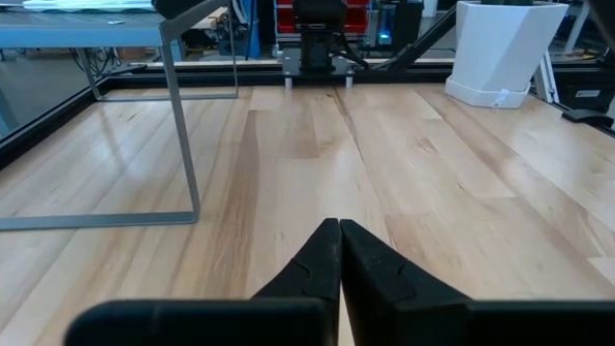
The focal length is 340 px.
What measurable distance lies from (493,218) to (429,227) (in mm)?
60

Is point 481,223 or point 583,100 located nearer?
point 481,223

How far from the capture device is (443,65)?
62.5 centimetres

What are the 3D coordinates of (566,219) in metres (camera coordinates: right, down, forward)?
(0.223, 0.040, 0.283)

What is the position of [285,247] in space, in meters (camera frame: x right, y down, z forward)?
(-0.016, 0.057, 0.255)

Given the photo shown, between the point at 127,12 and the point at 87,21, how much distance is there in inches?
1.55

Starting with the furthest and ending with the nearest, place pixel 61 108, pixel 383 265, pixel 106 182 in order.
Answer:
pixel 61 108 > pixel 106 182 > pixel 383 265

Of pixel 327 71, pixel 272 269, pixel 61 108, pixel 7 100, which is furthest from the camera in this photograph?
pixel 7 100

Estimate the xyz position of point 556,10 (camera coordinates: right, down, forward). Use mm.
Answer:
(326, -212, 435)

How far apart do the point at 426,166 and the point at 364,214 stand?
0.114 metres

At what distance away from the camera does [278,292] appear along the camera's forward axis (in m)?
0.060

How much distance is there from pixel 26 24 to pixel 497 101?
21.47 inches

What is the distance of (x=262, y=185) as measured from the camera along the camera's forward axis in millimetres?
327

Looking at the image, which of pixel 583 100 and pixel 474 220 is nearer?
pixel 474 220

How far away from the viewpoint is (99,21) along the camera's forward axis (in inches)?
8.62

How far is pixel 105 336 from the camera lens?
34mm

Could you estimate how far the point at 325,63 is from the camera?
587 millimetres

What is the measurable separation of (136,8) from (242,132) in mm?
197

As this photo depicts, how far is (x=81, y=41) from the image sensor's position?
0.202 m

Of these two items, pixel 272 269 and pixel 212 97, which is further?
pixel 212 97

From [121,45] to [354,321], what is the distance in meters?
0.208

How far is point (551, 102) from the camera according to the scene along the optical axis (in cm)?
53.1

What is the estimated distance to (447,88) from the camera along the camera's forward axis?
1.823 feet
